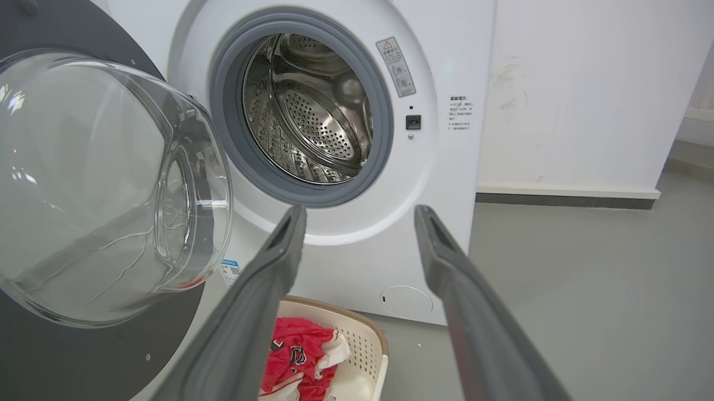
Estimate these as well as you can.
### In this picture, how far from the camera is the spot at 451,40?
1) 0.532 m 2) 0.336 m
2

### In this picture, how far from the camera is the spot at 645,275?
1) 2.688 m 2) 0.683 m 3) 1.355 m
2

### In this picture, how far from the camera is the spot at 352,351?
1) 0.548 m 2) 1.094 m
1

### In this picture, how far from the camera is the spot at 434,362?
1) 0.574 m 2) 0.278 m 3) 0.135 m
1

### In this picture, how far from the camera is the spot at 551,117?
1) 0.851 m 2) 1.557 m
1

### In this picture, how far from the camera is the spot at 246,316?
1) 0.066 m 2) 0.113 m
1

